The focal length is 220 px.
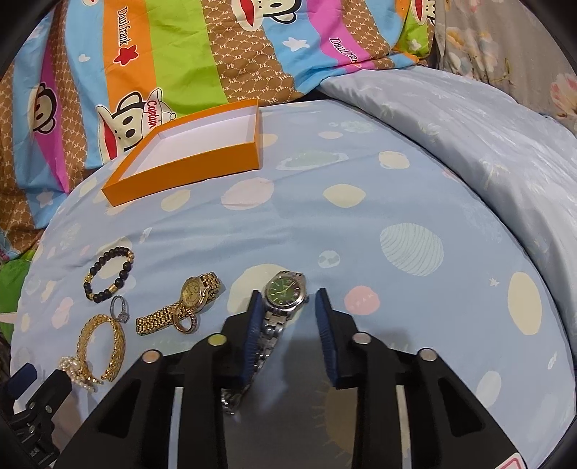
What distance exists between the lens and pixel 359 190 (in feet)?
0.60

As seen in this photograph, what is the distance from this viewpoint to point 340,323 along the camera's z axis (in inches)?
3.52

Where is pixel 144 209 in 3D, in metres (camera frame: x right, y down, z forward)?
(-0.160, -0.037, 0.207)

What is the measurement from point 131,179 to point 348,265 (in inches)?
9.61

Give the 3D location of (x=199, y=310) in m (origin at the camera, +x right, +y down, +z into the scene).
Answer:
(-0.056, 0.041, 0.126)

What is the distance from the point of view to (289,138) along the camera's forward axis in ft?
0.86

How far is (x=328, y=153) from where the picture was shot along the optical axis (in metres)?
0.23

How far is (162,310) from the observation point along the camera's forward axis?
12.7 cm

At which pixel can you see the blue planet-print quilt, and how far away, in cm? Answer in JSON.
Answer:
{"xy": [360, 235], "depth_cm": 15.1}

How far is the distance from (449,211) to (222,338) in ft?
0.63

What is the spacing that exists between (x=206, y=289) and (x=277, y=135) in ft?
0.75

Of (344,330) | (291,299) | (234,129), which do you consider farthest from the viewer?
(234,129)

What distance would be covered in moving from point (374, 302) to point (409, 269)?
3.5 centimetres

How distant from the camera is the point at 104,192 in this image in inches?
8.03

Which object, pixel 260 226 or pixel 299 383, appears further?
pixel 260 226

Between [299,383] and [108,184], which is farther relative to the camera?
[108,184]

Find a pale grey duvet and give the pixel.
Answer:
(468, 137)

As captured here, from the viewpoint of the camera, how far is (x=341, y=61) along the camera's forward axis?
1.312ft

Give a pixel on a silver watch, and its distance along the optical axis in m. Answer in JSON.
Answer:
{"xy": [284, 288], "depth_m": 0.126}

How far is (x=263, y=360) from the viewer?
105mm

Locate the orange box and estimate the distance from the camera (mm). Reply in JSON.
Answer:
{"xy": [188, 173], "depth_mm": 213}
